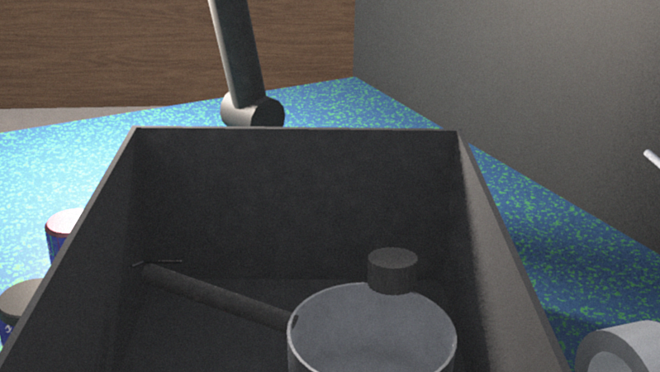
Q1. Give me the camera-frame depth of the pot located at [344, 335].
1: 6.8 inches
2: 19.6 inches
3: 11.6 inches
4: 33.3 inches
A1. 4

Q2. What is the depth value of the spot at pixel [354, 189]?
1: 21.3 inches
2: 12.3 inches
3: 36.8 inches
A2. 3

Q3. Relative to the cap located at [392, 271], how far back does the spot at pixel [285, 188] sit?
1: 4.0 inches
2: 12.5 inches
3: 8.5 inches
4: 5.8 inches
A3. 4

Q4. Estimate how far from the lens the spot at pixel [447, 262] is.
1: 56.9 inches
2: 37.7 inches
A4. 2

